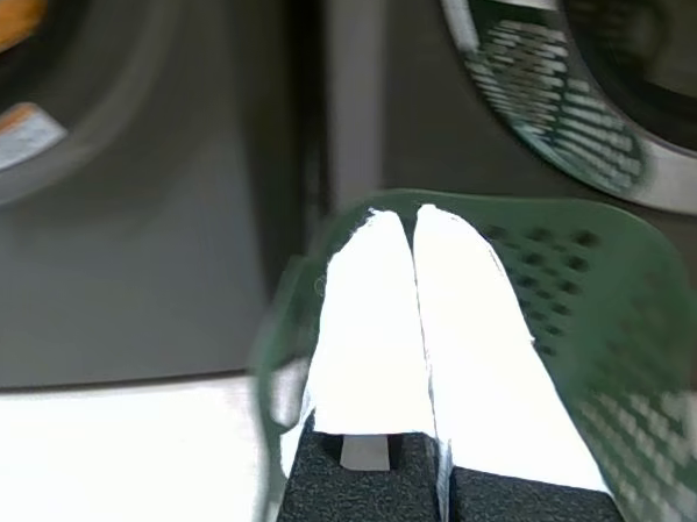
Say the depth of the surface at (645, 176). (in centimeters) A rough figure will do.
I'd estimate 60 centimeters.
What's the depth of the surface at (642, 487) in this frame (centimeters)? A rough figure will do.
60 centimeters or so.
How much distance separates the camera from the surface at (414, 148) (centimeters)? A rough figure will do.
Roughly 61 centimeters from the viewpoint.
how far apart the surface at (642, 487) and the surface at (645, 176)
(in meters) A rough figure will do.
Around 0.25 meters.
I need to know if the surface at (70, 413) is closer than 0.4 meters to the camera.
nope
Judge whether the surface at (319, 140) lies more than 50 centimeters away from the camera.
yep
